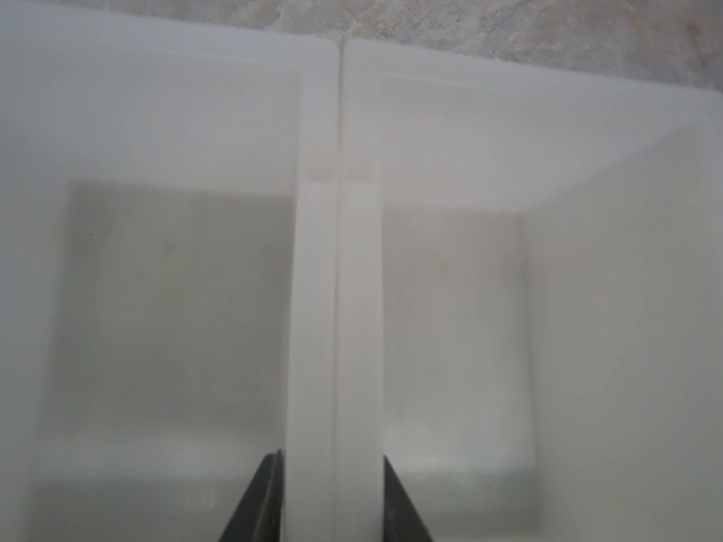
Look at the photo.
Depth to the doubled wall seen at (x=336, y=288), please. Give it in centimetres. A rough figure will do. Reply in plain English. From the viewpoint of this photo, the doubled wall seen at (x=336, y=288) is 8 cm away.
Depth to the spot at (x=644, y=322), please. Give it in centimetres. A rough figure will do. Reply in plain English. From the viewpoint of this photo, the spot at (x=644, y=322) is 12 cm away.
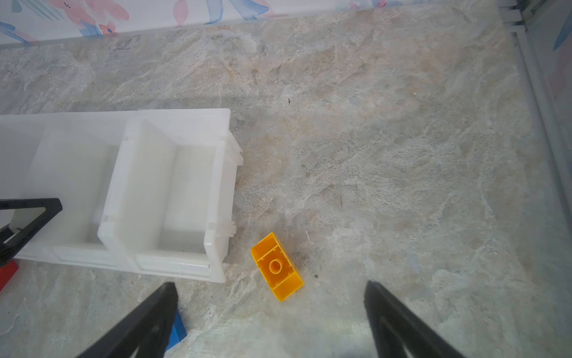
Depth to the upturned yellow brick seen at (x=276, y=266), please. Give it in centimetres. A rough figure will do. Reply in plain English. From the viewpoint of this photo, the upturned yellow brick seen at (x=276, y=266) is 22 cm away.
Depth to the spot at (x=260, y=27), please. Give it in centimetres. A rough figure will do. Reply in plain English. From the viewpoint of this photo, the spot at (x=260, y=27) is 36 cm away.
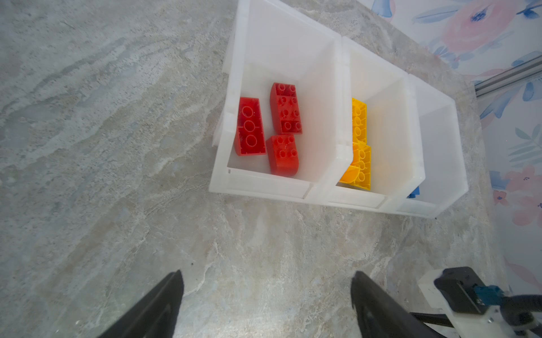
Depth to the containers seen at (x=264, y=184), please. Give it in centimetres. A rough figure will do. Reply in plain English. From the viewpoint of this photo, the containers seen at (x=264, y=184) is 19 cm away.
Depth to the spot at (x=391, y=159), please. Give it in centimetres. A rough figure will do. Reply in plain English. From the viewpoint of this photo, the spot at (x=391, y=159) is 26 cm away.
